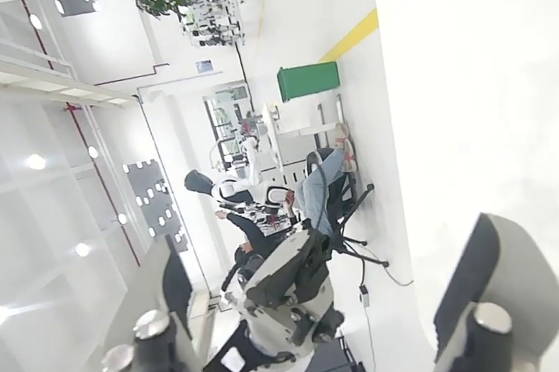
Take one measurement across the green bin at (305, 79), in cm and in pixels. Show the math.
Real size ≈ 47.9 cm
Edge pixels: (278, 86), (337, 73)
Apparent size = √((337 - 278)² + (86 - 73)²) = 60 px
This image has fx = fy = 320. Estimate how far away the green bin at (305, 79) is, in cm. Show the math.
Distance from the camera = focal length · real size / apparent size = 320 · 47.9 / 60 = 255.5 cm
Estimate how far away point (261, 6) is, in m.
4.536
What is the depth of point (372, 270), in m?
3.038
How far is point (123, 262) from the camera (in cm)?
610.0
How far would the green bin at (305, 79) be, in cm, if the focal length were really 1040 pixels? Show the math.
Distance from the camera = focal length · real size / apparent size = 1040 · 47.9 / 60 = 830.3 cm
